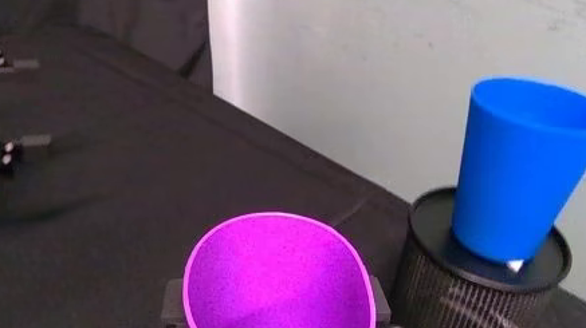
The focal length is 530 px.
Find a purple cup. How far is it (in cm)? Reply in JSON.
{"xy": [278, 288], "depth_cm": 17.1}
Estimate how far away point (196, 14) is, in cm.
91.5
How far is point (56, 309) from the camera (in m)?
0.35
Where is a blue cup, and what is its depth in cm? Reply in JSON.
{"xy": [534, 137], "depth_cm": 23.0}
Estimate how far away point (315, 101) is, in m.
0.91
